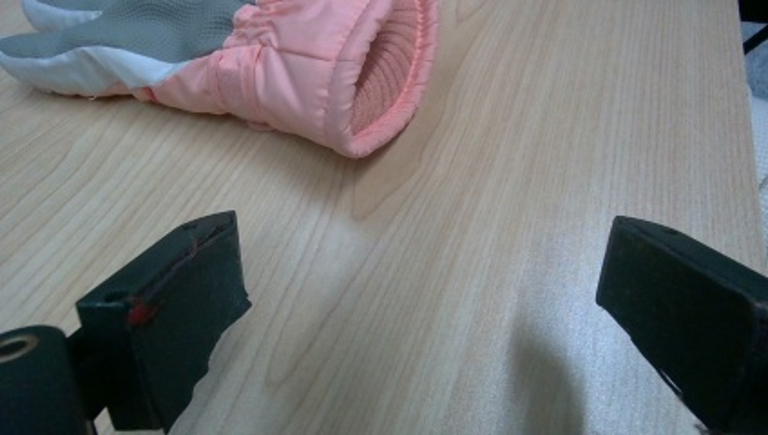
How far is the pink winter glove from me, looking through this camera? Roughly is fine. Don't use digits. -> One hundred twenty-one millimetres.
